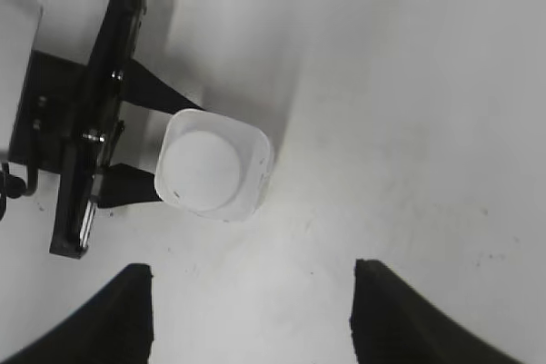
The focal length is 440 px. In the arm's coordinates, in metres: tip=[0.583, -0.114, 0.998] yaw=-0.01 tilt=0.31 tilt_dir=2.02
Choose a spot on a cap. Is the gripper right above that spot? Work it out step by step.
Cap: at (205, 173)
Spot straight below the gripper: (289, 192)
Error right in the image ~ -0.034 m
Error up in the image ~ 0.024 m
Image right, in the arm's axes = (cos(yaw), sin(yaw)) = (cos(-0.01), sin(-0.01)) = (1.000, -0.010)
Image up, in the arm's axes = (-sin(yaw), cos(yaw)) = (0.010, 1.000)
Move = error right * image right + error up * image up = -0.034 * (1.000, -0.010) + 0.024 * (0.010, 1.000) = (-0.034, 0.024) m
New position = tip + move = (0.583, -0.114) + (-0.034, 0.024) = (0.549, -0.090) m
Length of the move = sqrt((-0.034)**2 + 0.024**2) = 0.042 m
Lined up (within 0.02 m)? 0.042 >= 0.02, so no
